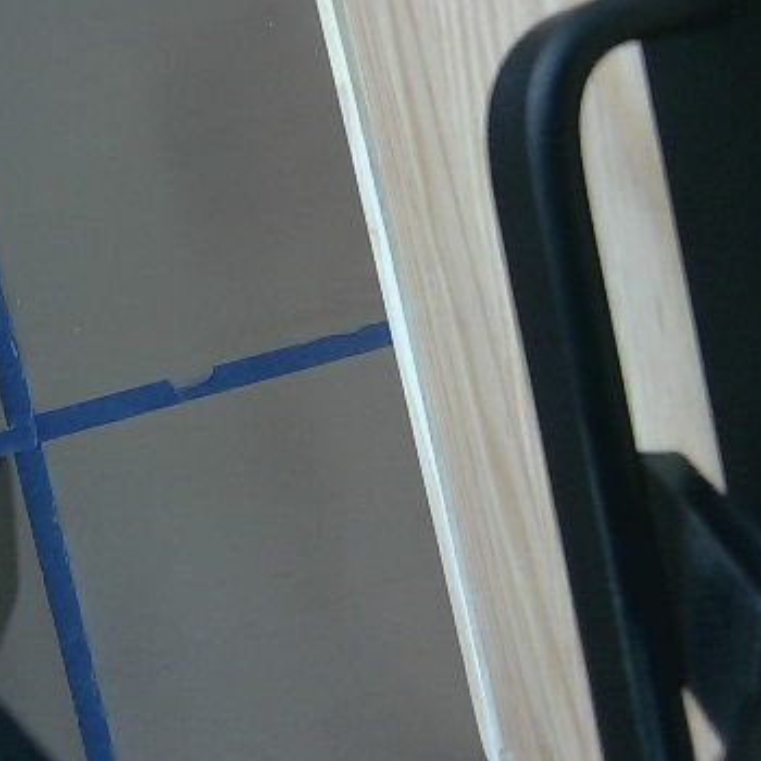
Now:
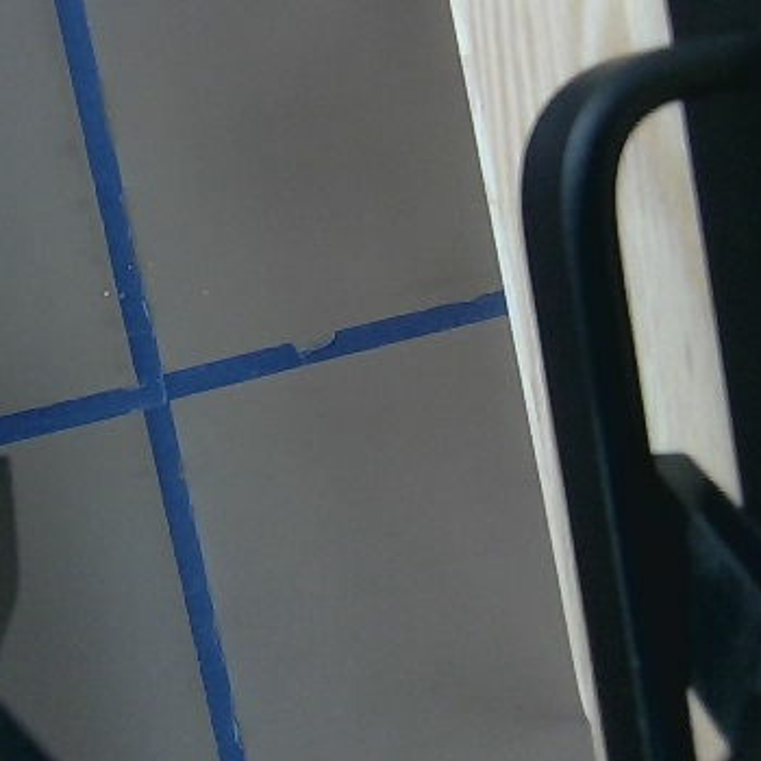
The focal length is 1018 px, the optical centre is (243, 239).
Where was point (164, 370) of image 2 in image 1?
[34, 411]
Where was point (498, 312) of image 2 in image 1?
[380, 343]
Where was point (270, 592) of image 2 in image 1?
[151, 639]
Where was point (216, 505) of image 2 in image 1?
[92, 550]
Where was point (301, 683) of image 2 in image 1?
[185, 733]
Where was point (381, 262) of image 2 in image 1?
[258, 295]
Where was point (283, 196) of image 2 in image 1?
[155, 231]
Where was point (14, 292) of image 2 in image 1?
out of view
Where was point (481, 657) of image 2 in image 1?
[374, 700]
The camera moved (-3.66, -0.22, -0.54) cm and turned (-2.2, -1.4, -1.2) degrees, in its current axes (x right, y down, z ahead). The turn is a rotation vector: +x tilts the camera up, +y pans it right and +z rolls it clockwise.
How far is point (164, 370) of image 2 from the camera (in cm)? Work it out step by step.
Same point in image 1: (34, 411)
Lens distortion: small
Without the rotation = (34, 411) rotated by (2.2, 1.4, 1.2) degrees = (58, 366)
Disparity in x = 58 - 164 = -106 px
Pixels from centre = 58 - 243 = -185 px
Depth = (focal length * move right - pixels from centre * move ahead) / disparity = (1018 * (-3.66) - (-185) * (-0.54)) / (-106) = (-3725.88 - 99.9) / (-106) = -3825.78 / (-106) = 36.1 cm
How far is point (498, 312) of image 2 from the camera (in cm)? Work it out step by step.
Same point in image 1: (380, 343)
Lens distortion: small
Without the rotation = (380, 343) rotated by (2.2, 1.4, 1.2) degrees = (403, 307)
Disparity in x = 403 - 498 = -95 px
Pixels from centre = 403 - 243 = 160 px
Depth = (focal length * move right - pixels from centre * move ahead) / disparity = (1018 * (-3.66) - 160 * (-0.54)) / (-95) = (-3725.88 - (-86.4)) / (-95) = -3639.48 / (-95) = 38.3 cm
